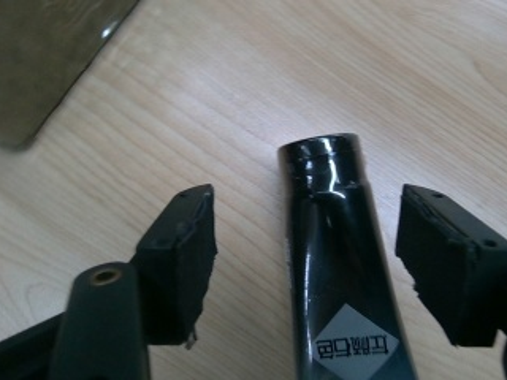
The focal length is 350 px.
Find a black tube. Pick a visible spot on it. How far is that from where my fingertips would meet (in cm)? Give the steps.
Where the fingertips would meet: pixel (303, 209), depth ≈ 11.2 cm
Black tube: pixel (350, 338), depth ≈ 14.1 cm
Ahead = object depth − fingertip depth = 14.1 − 11.2 = 2.9 cm
Right of the fingertips ≈ 2.2 cm
Down from the fingertips ≈ 5.5 cm
Total distance = √(ahead² + right² + down²) = √(2.9² + 2.2² + 5.5²) = 6.6 cm
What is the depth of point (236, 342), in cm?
16.9
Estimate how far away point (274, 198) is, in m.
0.178
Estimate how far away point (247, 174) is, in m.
0.181
